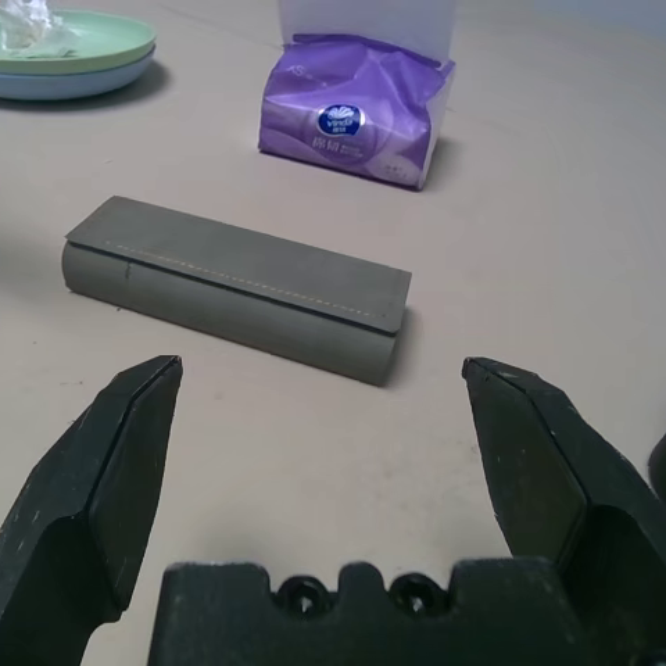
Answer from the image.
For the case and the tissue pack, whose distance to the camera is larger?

The tissue pack.

